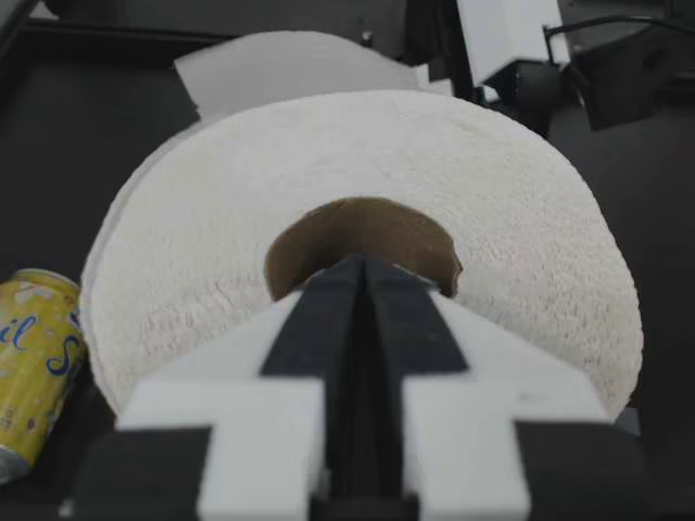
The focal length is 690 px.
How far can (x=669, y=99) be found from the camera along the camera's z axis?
0.490 m

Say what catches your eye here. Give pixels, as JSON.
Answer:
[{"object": "can", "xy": [33, 359]}]

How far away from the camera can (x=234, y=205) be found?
0.132 metres
